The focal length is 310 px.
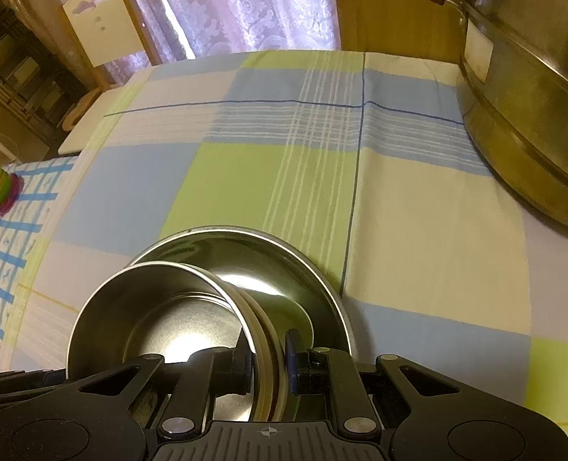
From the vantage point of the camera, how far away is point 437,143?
289mm

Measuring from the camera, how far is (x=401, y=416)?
0.061 meters

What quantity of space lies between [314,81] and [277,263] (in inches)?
10.36

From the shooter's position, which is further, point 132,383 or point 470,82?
point 470,82

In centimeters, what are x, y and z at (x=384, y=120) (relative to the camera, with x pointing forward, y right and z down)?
(31.4, 11.1, -12.2)

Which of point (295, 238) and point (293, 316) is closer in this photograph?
point (293, 316)

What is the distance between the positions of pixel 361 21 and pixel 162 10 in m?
1.223

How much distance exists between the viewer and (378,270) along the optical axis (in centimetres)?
23.8

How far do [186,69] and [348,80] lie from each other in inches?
10.22

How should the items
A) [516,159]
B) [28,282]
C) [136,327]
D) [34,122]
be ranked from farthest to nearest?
[34,122] → [28,282] → [516,159] → [136,327]

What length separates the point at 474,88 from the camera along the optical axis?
22.1 centimetres

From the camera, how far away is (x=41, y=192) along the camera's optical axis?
32.55 inches

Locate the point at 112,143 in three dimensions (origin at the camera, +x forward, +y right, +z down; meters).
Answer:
(0.382, -0.242, -0.131)

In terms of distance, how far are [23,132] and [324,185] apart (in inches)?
77.28

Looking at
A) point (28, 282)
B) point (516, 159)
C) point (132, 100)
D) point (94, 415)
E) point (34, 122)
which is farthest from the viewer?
point (34, 122)

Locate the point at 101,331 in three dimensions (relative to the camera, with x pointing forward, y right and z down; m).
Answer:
(0.141, -0.099, 0.053)

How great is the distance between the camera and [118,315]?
5.85 inches

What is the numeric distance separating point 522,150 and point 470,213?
7.9 centimetres

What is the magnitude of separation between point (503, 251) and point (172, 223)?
0.314 metres

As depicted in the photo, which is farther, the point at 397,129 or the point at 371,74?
the point at 371,74

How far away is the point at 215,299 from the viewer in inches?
6.36

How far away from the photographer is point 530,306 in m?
0.195

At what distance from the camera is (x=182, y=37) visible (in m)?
1.254
